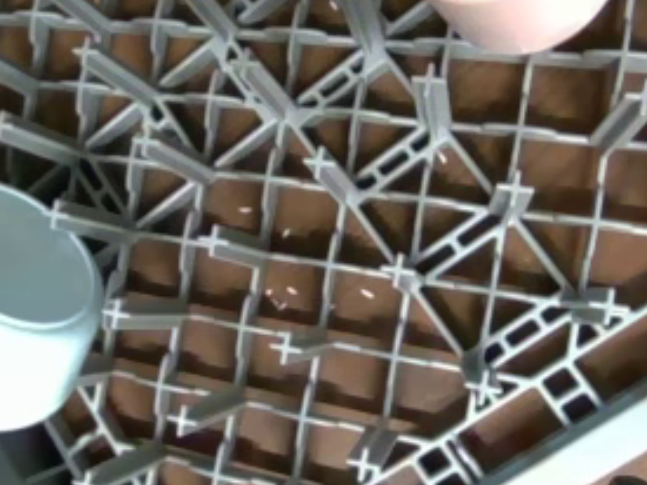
In camera coordinates, the spot at x=132, y=246 has a depth of 408 millimeters.
The real-world distance between the spot at x=579, y=116 and the spot at x=267, y=201 is approximately 149 millimeters.
The spot at x=267, y=201 appears at a camera distance of 384 millimeters.
The spot at x=321, y=130 and the spot at x=191, y=389 are 148 millimeters apart.
Between the spot at x=81, y=483 and the spot at x=297, y=130, the distance is 206 millimeters.
The camera's distance to the spot at x=321, y=130 comes out to 396 millimeters.
